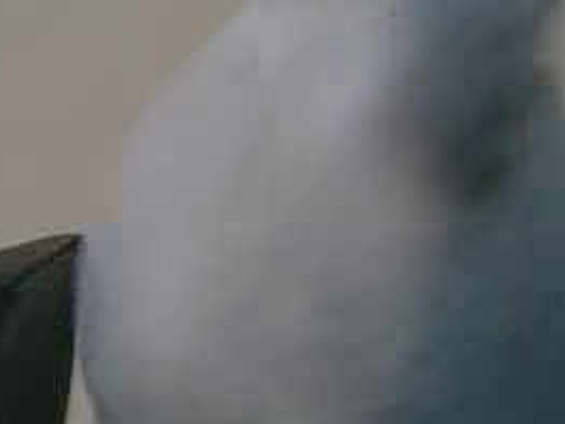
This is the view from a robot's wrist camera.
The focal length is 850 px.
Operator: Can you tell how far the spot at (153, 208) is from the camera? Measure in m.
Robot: I'd say 0.09 meters.
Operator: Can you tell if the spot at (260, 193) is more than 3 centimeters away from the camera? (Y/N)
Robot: Y
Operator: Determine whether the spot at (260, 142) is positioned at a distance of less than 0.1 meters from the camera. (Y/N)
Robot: Y
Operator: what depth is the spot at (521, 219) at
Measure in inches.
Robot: Close to 3 inches.
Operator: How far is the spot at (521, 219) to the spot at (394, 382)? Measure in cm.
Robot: About 2 centimeters.
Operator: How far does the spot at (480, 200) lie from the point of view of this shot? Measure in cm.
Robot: It's 8 centimeters away.
